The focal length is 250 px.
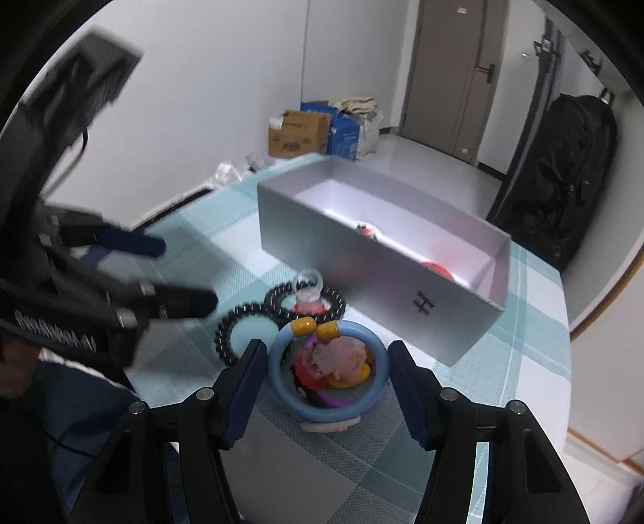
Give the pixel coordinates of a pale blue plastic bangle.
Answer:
(328, 373)

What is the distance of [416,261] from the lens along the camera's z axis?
12.3 cm

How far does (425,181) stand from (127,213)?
159.4cm

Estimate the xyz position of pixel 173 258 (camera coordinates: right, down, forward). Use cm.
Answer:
(-13.9, -2.0, 19.1)

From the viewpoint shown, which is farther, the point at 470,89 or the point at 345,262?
the point at 470,89

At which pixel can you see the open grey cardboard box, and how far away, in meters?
[362, 282], 0.158 meters

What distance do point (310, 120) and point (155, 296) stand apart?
1112 millimetres

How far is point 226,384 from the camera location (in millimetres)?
78

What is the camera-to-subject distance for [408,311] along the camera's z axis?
0.145 metres

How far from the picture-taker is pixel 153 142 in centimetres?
66.0

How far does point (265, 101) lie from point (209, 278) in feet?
3.874

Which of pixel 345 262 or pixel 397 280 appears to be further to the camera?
pixel 345 262

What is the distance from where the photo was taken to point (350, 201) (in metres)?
0.243

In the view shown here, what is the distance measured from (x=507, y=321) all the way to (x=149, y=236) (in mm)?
302

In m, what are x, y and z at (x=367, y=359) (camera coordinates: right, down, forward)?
(0.023, 0.046, 0.138)

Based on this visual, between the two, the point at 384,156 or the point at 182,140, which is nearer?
the point at 182,140

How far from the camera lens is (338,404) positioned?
11.5 cm

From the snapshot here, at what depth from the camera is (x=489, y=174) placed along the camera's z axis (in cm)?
183.9

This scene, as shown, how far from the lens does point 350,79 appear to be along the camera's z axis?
1298 mm
